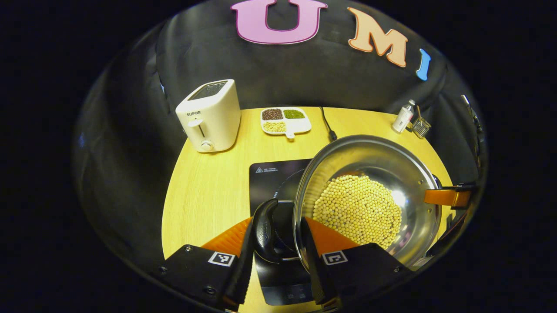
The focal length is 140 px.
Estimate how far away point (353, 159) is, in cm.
20.4
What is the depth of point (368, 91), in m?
0.441
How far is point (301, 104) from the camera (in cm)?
51.7
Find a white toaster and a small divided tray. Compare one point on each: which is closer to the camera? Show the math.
White toaster: at (207, 111), depth ≈ 23.7 cm
Small divided tray: at (296, 125), depth ≈ 41.6 cm
Compare the depths: 23.7 < 41.6
Closer: white toaster
